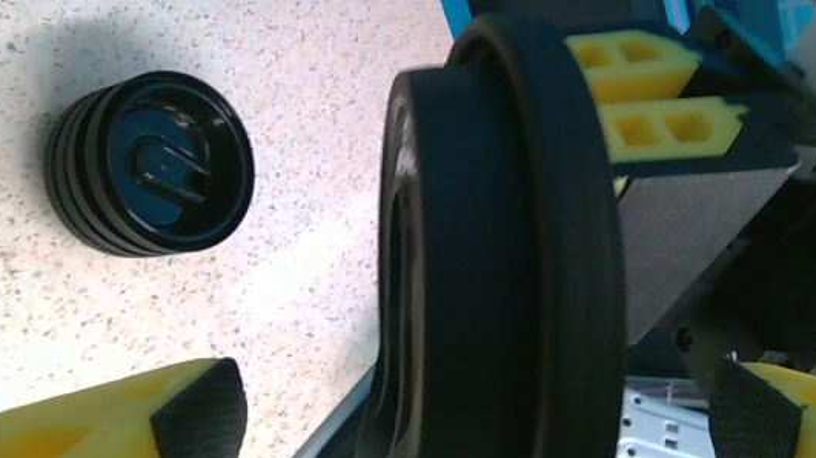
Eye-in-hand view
Q1. how much sideways and how much vertical for the gripper to target the lid at 500,265
(in cm) Tell me briefly.
A1. About 0.3 centimeters right and 3.2 centimeters up.

Q2. Work out how far the lid at 500,265 is from the camera's viewpoint. (in cm) Tell me briefly.
A2. The depth is 6.8 centimeters.

